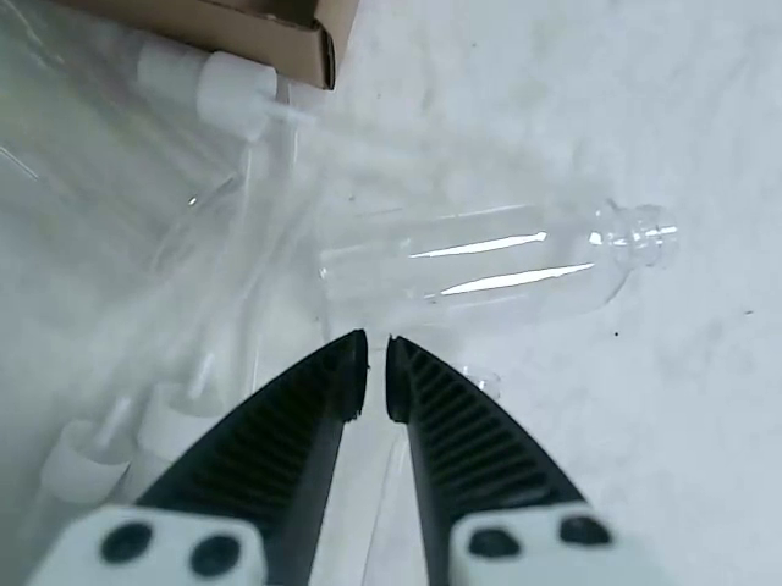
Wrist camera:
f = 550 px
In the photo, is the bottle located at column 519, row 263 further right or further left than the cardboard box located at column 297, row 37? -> right
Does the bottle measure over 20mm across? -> yes
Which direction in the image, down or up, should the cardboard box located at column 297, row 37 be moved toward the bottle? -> down
